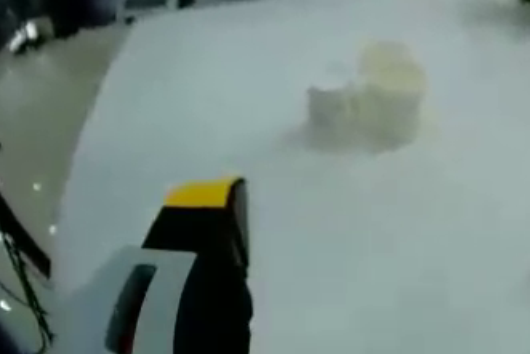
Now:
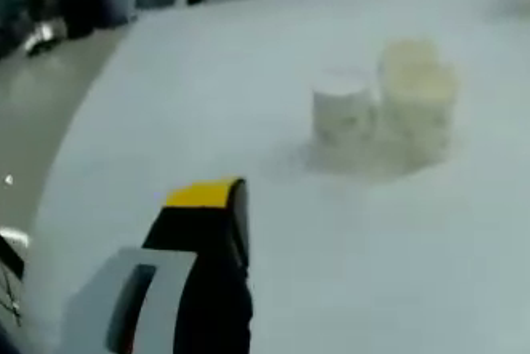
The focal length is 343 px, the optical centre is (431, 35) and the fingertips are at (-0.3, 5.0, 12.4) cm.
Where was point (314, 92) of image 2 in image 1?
[308, 88]
